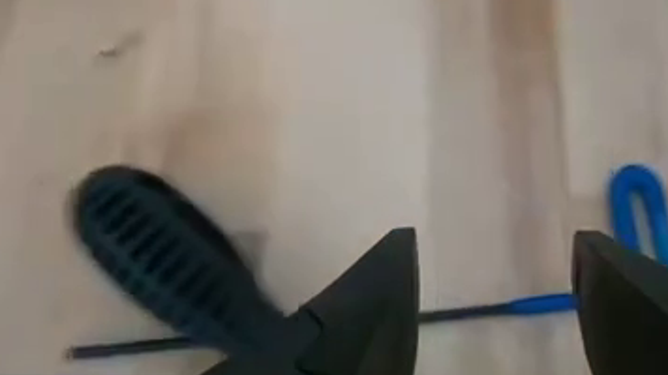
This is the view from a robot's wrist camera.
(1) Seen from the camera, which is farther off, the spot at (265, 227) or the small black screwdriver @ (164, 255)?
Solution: spot at (265, 227)
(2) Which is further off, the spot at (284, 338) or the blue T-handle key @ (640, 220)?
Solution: blue T-handle key @ (640, 220)
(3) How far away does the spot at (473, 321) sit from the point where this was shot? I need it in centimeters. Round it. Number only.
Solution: 17
